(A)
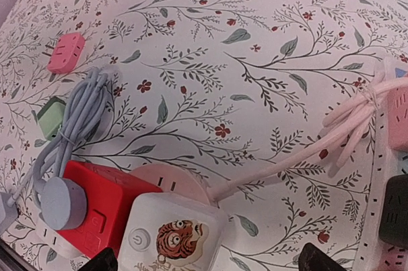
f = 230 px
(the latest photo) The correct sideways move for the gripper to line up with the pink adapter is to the right.
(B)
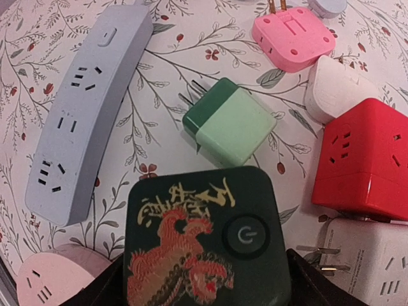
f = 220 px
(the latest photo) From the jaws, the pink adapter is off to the right as seen in the photo.
